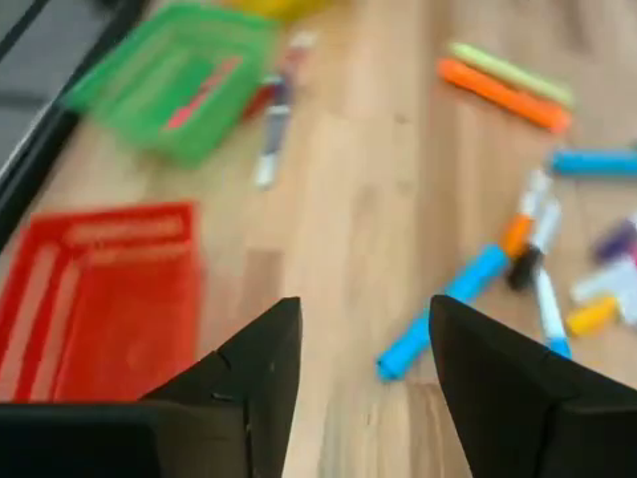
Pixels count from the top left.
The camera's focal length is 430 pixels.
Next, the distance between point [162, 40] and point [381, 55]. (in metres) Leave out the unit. 0.215
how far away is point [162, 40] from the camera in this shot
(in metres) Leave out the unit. 0.412
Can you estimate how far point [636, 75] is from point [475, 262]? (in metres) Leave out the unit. 0.284
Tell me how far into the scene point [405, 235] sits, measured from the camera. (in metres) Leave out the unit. 0.326
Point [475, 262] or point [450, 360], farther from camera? point [475, 262]
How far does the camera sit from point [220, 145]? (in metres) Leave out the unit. 0.387
